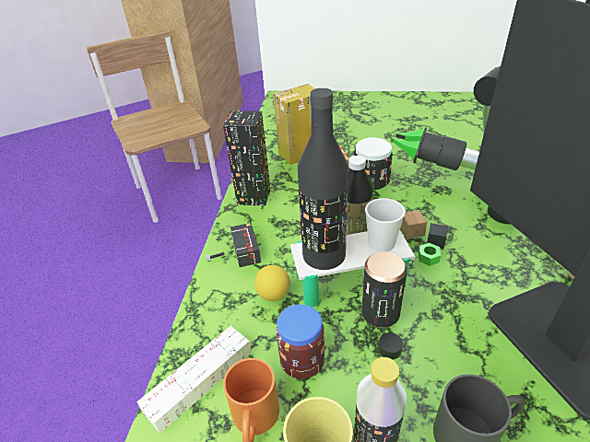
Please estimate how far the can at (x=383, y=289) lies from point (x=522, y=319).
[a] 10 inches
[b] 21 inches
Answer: a
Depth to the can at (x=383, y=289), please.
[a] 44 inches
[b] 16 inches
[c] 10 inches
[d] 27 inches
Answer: d
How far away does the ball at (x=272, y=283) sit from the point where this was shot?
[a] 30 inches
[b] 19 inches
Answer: a
